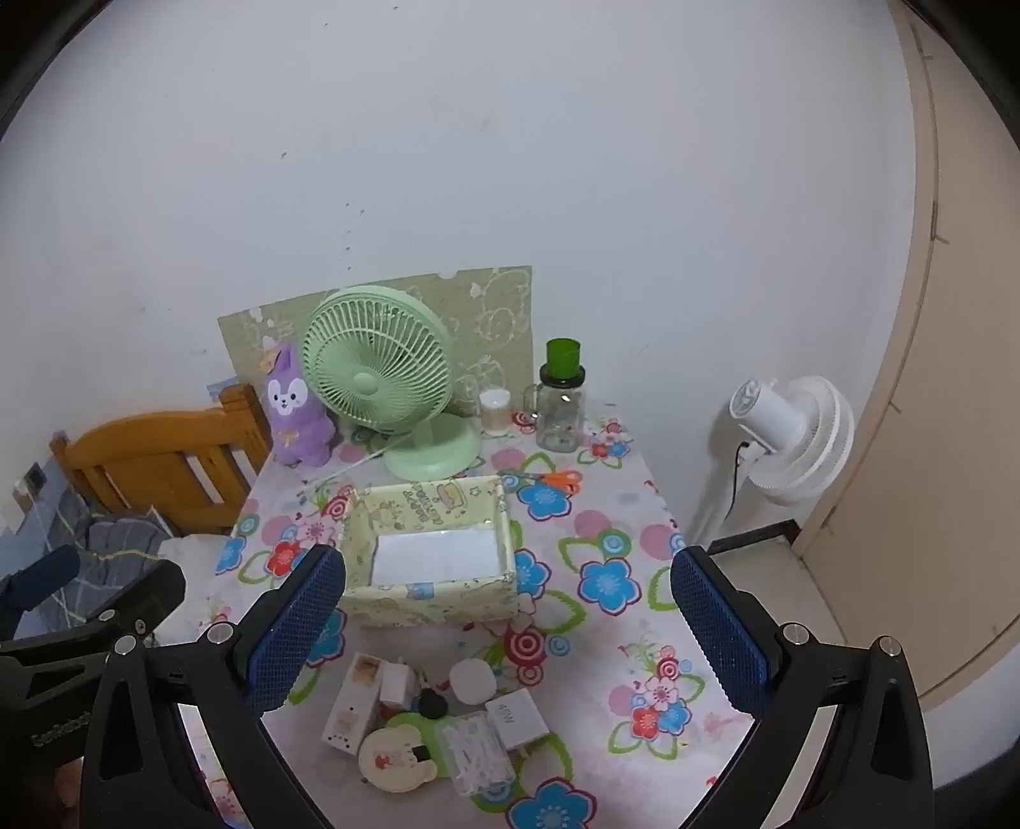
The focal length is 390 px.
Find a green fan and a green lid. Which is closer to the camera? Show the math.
Green fan: at (373, 346), depth ~ 42.7 cm
Green lid: at (561, 352), depth ~ 56.0 cm
Compare the depths: 42.7 < 56.0
Answer: green fan
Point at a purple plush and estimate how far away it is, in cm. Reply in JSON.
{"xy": [303, 430], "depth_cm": 62.5}
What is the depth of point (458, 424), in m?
0.705
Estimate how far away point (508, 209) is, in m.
0.545
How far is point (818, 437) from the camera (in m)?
0.582
